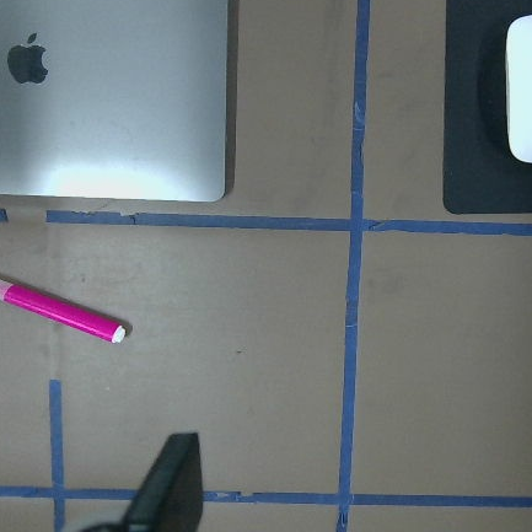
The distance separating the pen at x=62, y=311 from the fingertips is 14.8 in.
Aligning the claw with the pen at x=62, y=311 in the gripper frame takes 9.0 in to the left and 1.4 in down.
